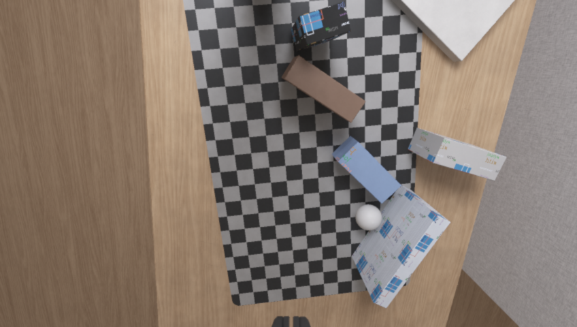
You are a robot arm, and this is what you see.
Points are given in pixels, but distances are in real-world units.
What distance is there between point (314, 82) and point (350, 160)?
14cm
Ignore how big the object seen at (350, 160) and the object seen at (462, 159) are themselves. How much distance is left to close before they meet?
5cm
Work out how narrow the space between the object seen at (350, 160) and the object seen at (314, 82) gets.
4cm
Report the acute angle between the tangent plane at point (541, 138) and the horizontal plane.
90°
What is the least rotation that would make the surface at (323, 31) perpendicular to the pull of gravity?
0°
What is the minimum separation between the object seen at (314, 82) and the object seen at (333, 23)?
1cm
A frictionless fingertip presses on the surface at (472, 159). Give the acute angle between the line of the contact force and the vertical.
0°
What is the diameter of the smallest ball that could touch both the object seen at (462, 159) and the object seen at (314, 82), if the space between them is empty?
12cm
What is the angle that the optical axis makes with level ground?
73°
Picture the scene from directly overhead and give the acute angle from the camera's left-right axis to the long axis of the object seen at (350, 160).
44°
